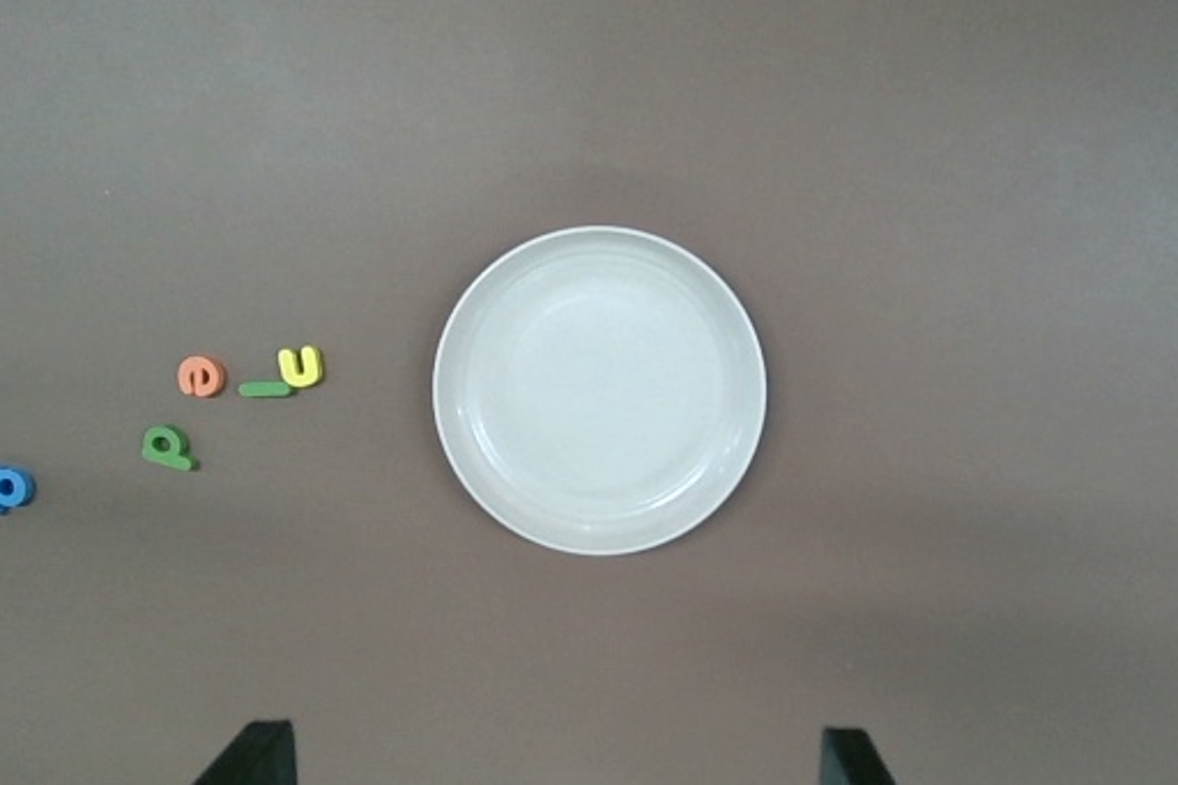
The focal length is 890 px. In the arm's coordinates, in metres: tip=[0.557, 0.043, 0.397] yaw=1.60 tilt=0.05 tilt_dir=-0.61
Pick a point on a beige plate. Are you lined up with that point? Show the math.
Beige plate: at (597, 390)
Spot straight below the gripper: (618, 421)
Error right in the image ≈ -0.013 m
Error up in the image ≈ 0.019 m
Image right, in the arm's axes = (cos(yaw), sin(yaw)) = (cos(1.60), sin(1.60)) = (-0.029, 1.000)
Image up, in the arm's axes = (-sin(yaw), cos(yaw)) = (-1.000, -0.029)
Move = error right × image right + error up × image up = -0.013 × (-0.029, 1.000) + 0.019 × (-1.000, -0.029) = (-0.019, -0.014) m
Goal = tip + move = (0.557, 0.043) + (-0.019, -0.014) = (0.538, 0.029) m
Length of the move = √((-0.019)² + (-0.014)²) = 0.024 m
Lined up (within 0.02 m)? 0.024 ≥ 0.02, so no
